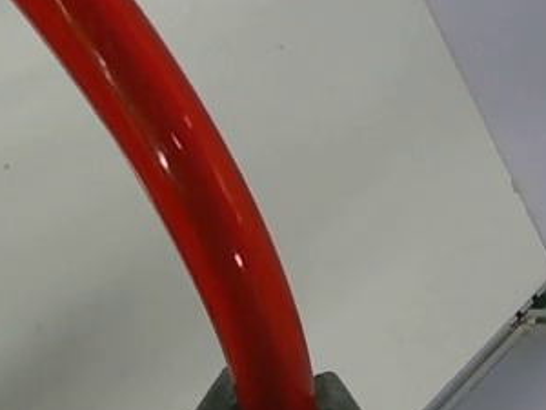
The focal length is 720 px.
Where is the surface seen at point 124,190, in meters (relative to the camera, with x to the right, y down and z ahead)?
(-0.107, -0.010, 0.523)

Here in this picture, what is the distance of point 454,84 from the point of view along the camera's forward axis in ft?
2.259

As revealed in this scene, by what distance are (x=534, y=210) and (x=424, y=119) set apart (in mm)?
157

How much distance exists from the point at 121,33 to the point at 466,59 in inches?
24.82

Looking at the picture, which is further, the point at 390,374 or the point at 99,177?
the point at 390,374

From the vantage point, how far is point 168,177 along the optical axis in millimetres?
97

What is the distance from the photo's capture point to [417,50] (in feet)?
2.202

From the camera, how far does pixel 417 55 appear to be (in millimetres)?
670

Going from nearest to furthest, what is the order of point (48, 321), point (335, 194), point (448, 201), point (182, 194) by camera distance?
point (182, 194) → point (48, 321) → point (335, 194) → point (448, 201)

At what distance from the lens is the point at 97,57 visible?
95 mm

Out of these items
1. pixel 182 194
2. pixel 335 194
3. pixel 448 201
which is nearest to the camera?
pixel 182 194

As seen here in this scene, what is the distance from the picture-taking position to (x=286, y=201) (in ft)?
1.928

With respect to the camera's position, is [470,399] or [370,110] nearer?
[370,110]

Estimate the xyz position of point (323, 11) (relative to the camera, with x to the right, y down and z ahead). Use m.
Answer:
(0.043, -0.161, 0.625)

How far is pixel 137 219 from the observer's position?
1.721 ft

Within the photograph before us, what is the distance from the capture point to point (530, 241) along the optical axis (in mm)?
719

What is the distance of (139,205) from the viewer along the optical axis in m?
0.527

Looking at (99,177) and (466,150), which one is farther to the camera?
(466,150)

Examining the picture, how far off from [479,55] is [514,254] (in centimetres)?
19.5

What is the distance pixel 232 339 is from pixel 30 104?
43.2 cm

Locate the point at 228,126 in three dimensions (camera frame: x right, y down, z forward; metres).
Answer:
(-0.034, -0.060, 0.569)

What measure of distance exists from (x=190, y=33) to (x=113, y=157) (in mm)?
116

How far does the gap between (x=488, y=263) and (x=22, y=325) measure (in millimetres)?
434
